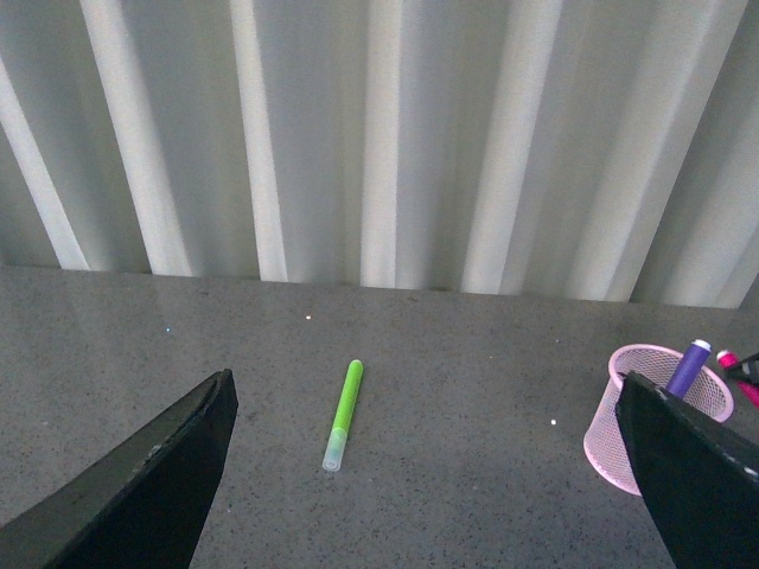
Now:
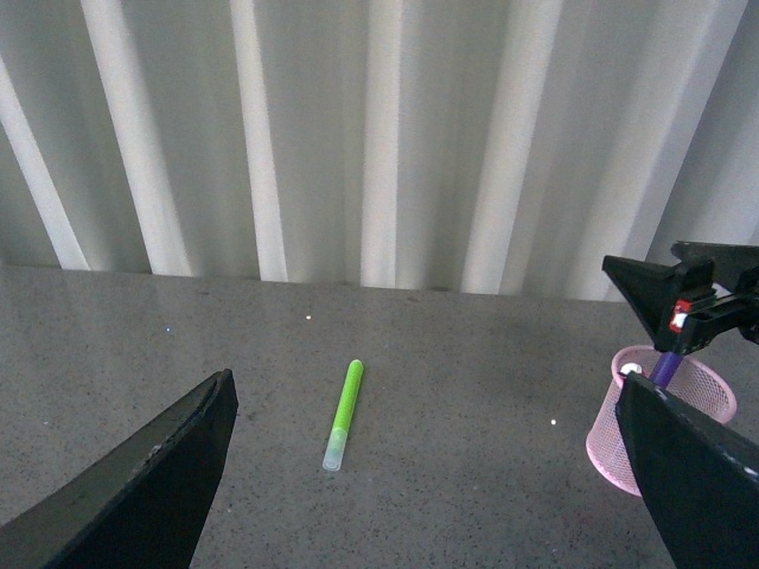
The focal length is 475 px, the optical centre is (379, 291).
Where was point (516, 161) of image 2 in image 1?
[516, 161]
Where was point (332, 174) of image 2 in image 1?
[332, 174]
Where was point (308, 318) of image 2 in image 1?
[308, 318]
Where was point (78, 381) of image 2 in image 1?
[78, 381]
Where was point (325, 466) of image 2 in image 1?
[325, 466]
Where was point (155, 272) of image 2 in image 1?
[155, 272]
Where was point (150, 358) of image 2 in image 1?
[149, 358]
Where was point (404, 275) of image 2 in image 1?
[405, 275]
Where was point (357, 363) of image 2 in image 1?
[357, 363]
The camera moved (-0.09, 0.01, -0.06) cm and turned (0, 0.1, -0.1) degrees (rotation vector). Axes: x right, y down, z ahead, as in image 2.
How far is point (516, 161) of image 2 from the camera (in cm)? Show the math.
Same point in image 1: (516, 161)
Lens distortion: small
Without the rotation = (516, 161) rotated by (0, -0.1, 0.1) degrees = (515, 161)
Disparity in x = 515 - 516 = -1 px, too small to triangulate
Estimated depth ≈ 55.8 cm
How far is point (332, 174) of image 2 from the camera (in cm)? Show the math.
Same point in image 1: (332, 174)
Lens distortion: small
Without the rotation = (332, 174) rotated by (0, -0.1, 0.1) degrees = (331, 174)
Disparity in x = 331 - 332 = -1 px, too small to triangulate
Estimated depth ≈ 62.2 cm
